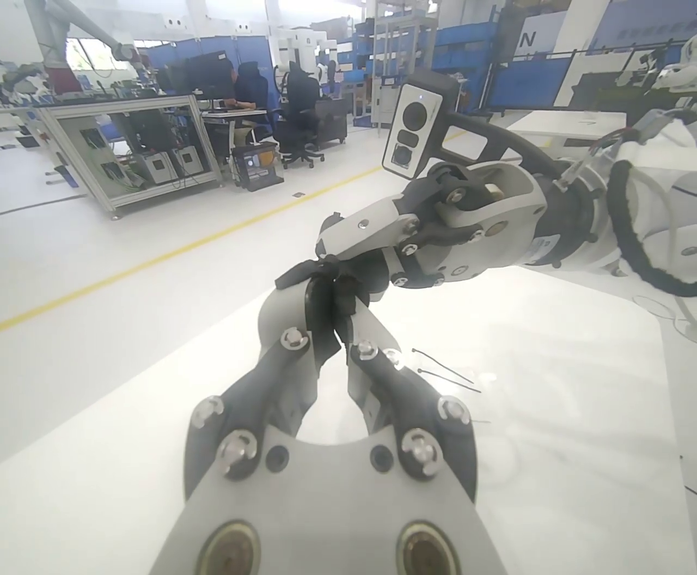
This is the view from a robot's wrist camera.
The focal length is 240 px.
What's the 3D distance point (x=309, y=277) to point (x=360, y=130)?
Just about 607 centimetres.
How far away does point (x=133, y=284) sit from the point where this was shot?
About 163 centimetres.
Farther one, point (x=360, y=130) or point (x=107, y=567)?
Point (x=360, y=130).
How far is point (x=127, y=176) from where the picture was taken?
Depth: 244 centimetres.
